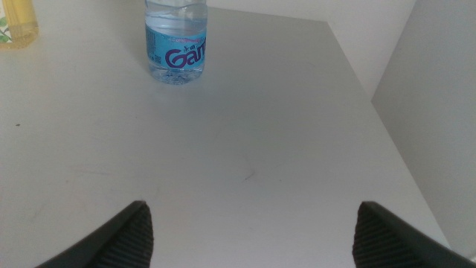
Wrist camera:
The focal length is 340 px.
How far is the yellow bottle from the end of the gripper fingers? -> The distance separating the yellow bottle from the fingertips is 16.6 in.
